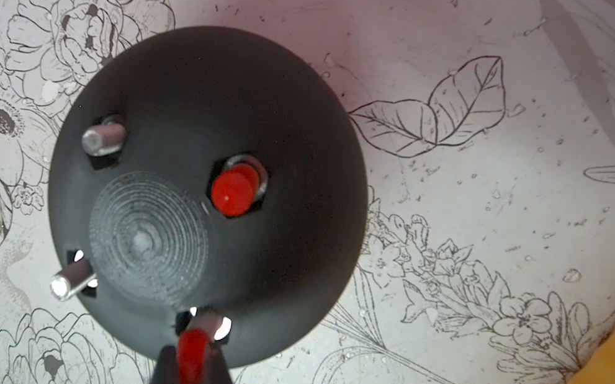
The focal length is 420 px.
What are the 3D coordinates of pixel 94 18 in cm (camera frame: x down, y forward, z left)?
(-9.1, 20.7, 11.9)

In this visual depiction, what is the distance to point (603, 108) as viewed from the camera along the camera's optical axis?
212 millimetres

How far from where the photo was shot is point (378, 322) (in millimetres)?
236

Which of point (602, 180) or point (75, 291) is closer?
point (75, 291)

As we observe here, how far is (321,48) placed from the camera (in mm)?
208

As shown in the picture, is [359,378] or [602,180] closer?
[602,180]

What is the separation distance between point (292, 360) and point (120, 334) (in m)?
0.136

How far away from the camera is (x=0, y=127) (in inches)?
8.78

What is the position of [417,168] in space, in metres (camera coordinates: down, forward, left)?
(-0.012, 0.219, -0.048)

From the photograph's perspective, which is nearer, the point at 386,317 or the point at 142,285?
the point at 142,285

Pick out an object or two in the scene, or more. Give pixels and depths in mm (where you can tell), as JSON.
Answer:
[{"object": "red sleeve", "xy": [190, 366]}, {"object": "dome", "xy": [280, 90], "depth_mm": 124}, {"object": "screw", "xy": [208, 322], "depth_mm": 112}]

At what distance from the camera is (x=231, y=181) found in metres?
0.098

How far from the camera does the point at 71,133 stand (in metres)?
0.118

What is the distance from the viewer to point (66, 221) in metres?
0.114

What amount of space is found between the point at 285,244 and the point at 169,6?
15.2cm

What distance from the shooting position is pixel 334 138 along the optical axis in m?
0.133

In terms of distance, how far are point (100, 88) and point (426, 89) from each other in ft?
0.490

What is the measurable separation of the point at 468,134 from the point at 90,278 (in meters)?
0.174
